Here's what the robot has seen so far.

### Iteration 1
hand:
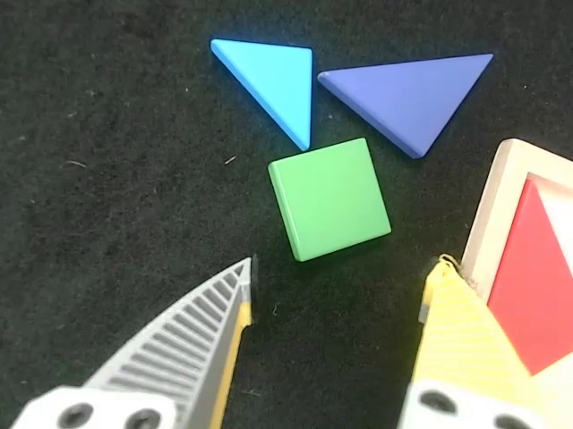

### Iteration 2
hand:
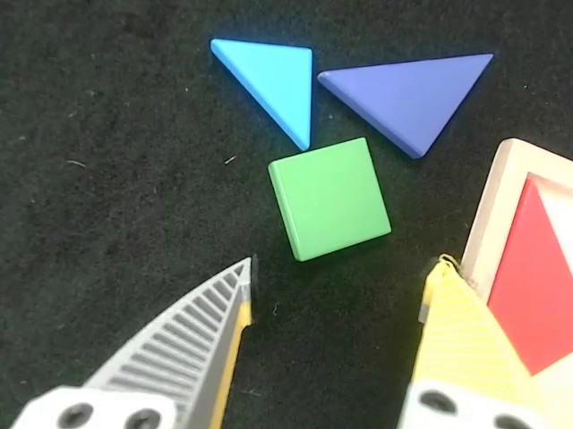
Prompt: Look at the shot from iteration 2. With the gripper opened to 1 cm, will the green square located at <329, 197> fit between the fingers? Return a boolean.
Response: false

